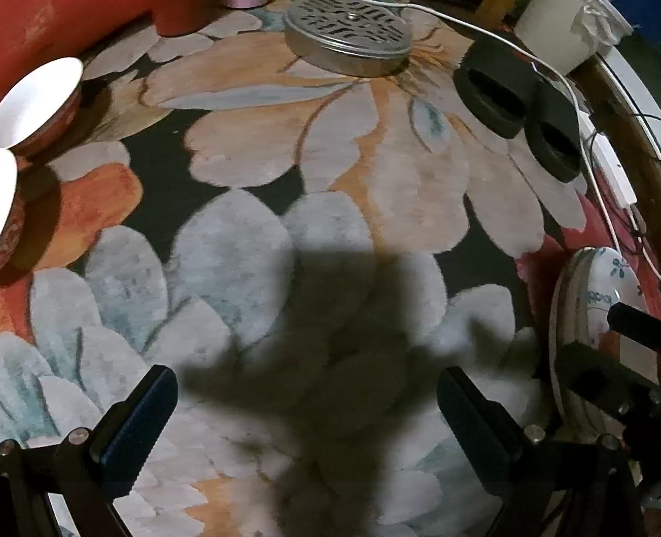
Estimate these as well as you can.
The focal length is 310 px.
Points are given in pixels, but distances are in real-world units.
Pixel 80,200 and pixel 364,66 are eleven inches apart.
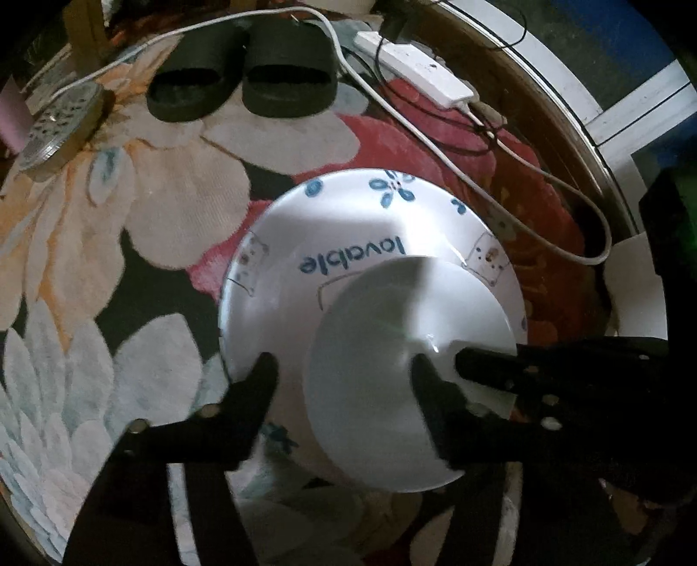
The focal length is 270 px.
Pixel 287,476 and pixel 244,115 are twelve inches apart.
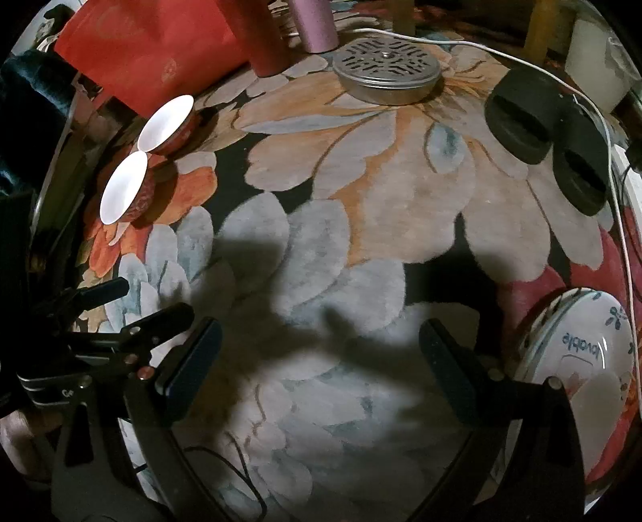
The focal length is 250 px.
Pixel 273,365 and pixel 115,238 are thirteen inches apart.
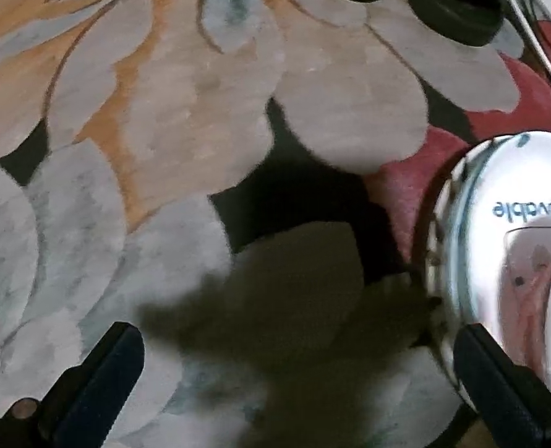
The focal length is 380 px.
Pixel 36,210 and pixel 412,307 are nine inches apart.
